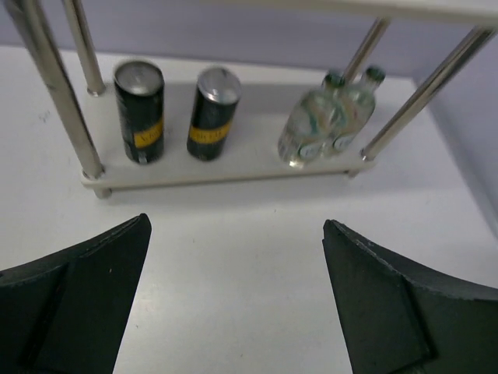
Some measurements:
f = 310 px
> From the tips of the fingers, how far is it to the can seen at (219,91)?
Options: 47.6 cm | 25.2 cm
25.2 cm
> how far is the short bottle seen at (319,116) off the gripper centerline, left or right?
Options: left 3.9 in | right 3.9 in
right 3.9 in
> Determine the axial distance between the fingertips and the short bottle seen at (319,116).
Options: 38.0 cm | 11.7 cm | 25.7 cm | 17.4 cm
25.7 cm
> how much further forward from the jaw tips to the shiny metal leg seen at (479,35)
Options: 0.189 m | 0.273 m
0.273 m
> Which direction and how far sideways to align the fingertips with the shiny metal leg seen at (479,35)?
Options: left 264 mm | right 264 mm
right 264 mm
